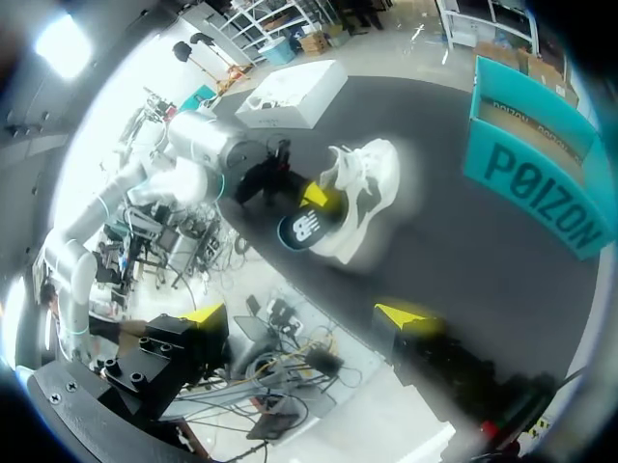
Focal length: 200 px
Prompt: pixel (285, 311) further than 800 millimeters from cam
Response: Yes.

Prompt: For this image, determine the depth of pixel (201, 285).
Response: 1861 millimeters.

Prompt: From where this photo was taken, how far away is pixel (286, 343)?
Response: 1085 millimeters.

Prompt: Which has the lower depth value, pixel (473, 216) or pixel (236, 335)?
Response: Pixel (473, 216).

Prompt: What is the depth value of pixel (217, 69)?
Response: 3304 millimeters.

